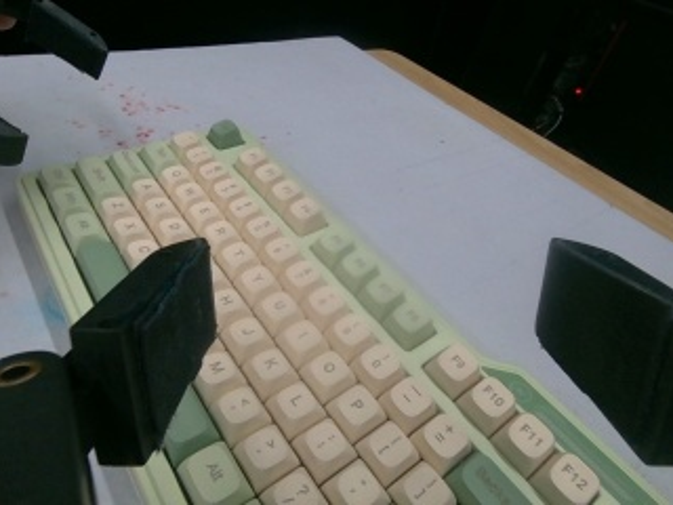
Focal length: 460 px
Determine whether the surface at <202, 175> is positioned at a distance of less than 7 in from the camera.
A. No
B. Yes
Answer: A.
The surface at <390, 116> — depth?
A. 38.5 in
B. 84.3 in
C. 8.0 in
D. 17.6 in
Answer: D.
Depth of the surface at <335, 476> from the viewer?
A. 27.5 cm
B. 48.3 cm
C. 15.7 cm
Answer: C.
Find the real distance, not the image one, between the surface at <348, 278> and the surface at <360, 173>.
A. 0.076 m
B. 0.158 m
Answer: B.
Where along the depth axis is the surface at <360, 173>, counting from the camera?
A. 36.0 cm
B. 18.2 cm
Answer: A.
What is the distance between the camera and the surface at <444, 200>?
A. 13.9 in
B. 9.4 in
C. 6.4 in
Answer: A.
